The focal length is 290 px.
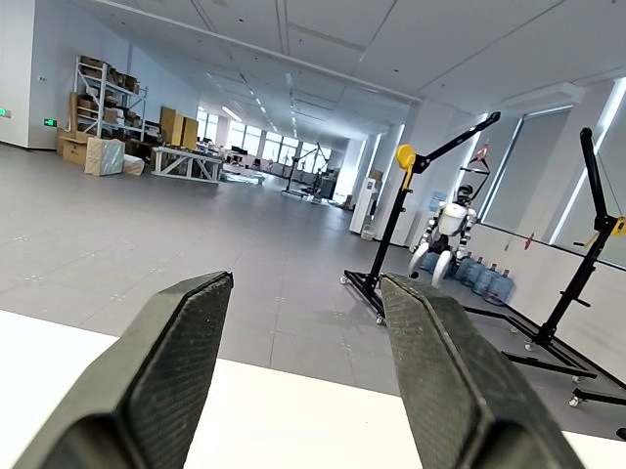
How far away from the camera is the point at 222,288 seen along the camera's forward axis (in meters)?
0.09

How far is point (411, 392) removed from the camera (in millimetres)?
76

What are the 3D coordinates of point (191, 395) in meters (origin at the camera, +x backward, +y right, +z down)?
(-0.071, -0.029, 0.033)

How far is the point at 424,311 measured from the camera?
71 mm

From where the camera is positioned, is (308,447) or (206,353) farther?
(308,447)

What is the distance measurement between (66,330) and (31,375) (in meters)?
0.09

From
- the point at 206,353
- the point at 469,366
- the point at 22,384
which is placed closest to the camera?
the point at 469,366

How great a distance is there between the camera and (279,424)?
377mm

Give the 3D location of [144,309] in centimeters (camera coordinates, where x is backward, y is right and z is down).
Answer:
(-6.8, -3.8, 1.2)

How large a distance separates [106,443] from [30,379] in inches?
16.99

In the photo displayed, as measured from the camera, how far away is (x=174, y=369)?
0.209 feet

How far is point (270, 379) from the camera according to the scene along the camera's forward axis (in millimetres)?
446

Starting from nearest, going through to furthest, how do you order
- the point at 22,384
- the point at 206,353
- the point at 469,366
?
the point at 469,366 < the point at 206,353 < the point at 22,384

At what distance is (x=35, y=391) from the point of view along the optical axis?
1.089ft

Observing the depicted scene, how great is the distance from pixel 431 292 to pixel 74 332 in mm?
529

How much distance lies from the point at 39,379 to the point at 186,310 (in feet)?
1.39

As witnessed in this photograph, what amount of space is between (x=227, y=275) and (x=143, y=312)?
3.0 centimetres

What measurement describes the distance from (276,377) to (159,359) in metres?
0.43

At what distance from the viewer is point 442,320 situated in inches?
2.64

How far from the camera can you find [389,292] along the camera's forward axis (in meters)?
0.09

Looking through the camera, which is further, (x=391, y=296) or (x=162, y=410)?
(x=391, y=296)

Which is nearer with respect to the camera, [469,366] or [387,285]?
[469,366]

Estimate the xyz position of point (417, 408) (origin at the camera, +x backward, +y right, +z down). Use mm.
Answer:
(-73, 26, 37)
